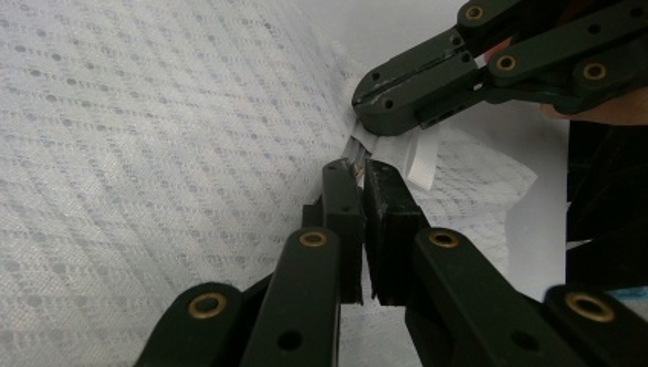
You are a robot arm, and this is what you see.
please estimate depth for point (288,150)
Roughly 4.5 inches
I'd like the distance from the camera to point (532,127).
Roughly 7.7 inches
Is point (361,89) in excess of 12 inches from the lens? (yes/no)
No
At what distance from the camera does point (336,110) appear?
Roughly 5.1 inches
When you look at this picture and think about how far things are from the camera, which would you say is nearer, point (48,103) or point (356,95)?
Point (48,103)
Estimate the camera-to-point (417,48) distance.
Roughly 4.7 inches
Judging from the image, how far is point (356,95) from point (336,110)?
Roughly 0.4 inches
